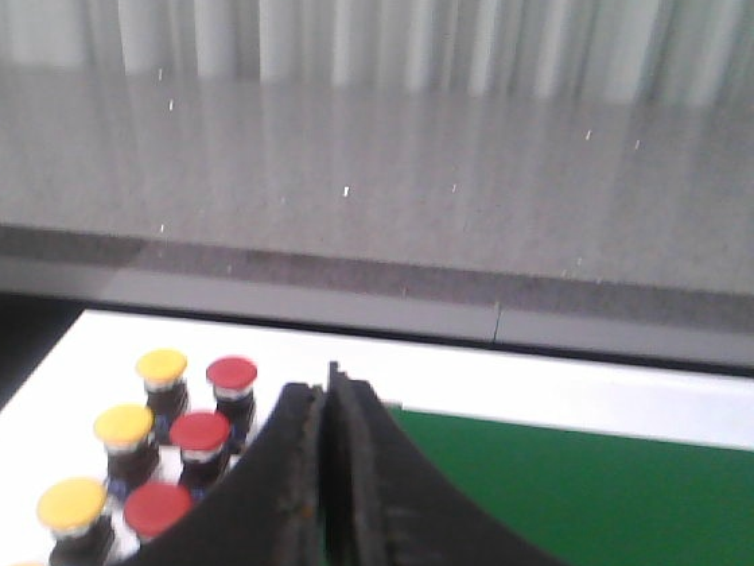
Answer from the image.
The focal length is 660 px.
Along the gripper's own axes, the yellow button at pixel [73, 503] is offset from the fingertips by 14 centimetres left, 19 centimetres down and 22 centimetres forward.
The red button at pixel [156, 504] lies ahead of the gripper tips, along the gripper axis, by 22 centimetres.
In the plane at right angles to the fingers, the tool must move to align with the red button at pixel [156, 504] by 9 centimetres left and 19 centimetres down.
